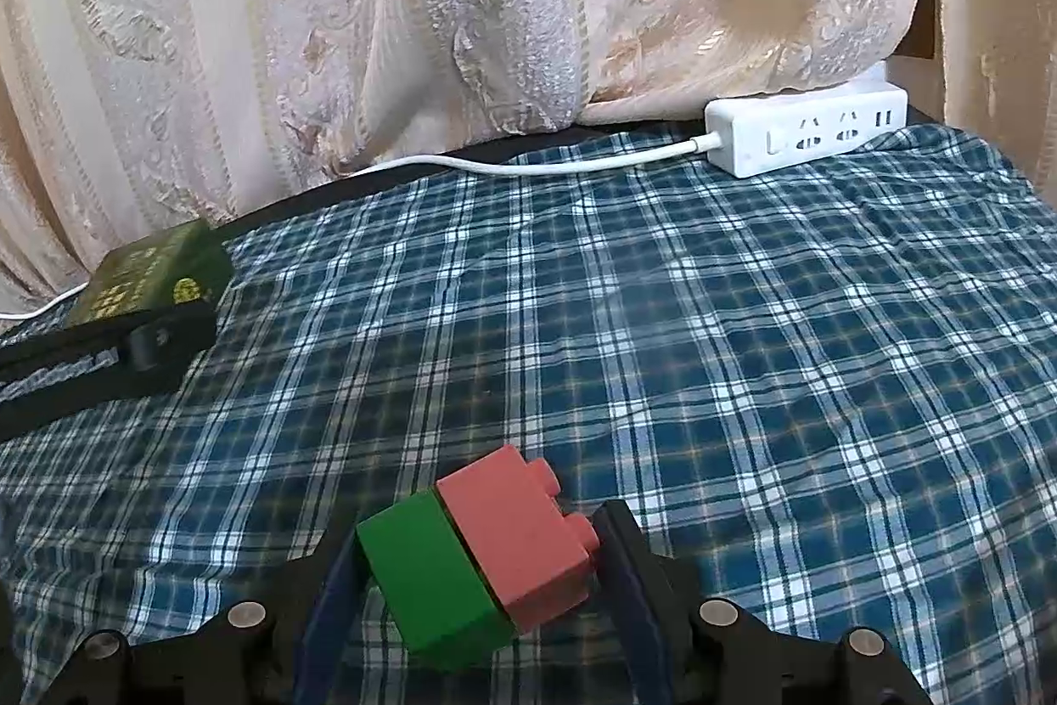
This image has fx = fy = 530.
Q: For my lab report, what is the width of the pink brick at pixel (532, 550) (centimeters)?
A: The pink brick at pixel (532, 550): about 2.0 cm.
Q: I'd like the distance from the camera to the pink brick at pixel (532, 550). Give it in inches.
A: Estimated at 3.8 in.
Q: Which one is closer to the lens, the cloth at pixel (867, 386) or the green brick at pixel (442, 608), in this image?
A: The green brick sits closer.
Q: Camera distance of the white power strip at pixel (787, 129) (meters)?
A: The white power strip at pixel (787, 129) sits about 0.262 m away.
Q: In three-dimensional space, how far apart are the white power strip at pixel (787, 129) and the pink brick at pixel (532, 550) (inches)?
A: ~12.1 in
